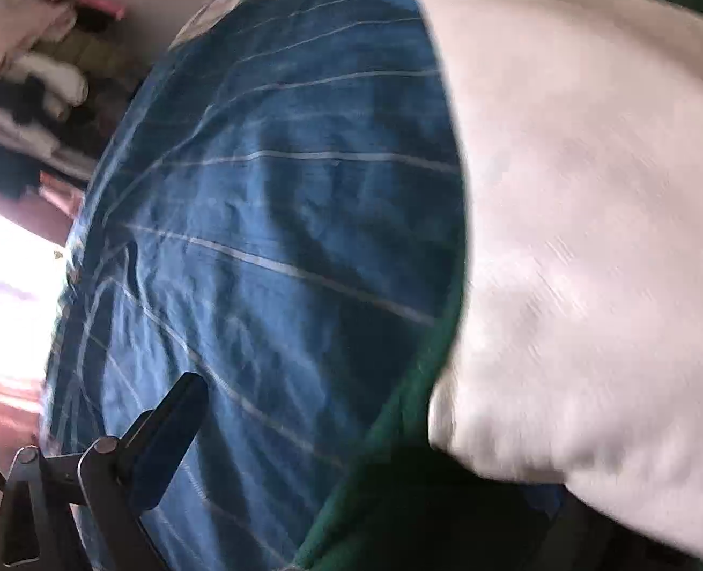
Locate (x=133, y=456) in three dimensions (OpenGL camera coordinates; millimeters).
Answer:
(-55, -44, -62)

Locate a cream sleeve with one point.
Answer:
(607, 214)

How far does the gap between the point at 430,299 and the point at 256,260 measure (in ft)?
0.324

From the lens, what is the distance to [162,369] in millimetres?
200

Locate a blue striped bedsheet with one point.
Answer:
[275, 194]

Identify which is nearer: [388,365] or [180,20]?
[388,365]

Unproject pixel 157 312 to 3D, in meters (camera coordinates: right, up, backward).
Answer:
(-0.146, -0.021, -0.219)

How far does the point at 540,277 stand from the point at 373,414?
8.0cm

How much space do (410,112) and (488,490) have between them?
17.5 cm

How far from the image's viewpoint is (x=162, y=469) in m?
0.071

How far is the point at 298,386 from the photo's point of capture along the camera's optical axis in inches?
5.59

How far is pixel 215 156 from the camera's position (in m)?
0.232

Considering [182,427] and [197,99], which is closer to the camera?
[182,427]

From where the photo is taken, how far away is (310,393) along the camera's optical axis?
0.139 meters

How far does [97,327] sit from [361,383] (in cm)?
32.0

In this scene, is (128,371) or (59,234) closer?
(128,371)

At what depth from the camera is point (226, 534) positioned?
0.139 m

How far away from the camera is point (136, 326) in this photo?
23.3cm

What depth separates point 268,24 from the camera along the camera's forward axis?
263mm
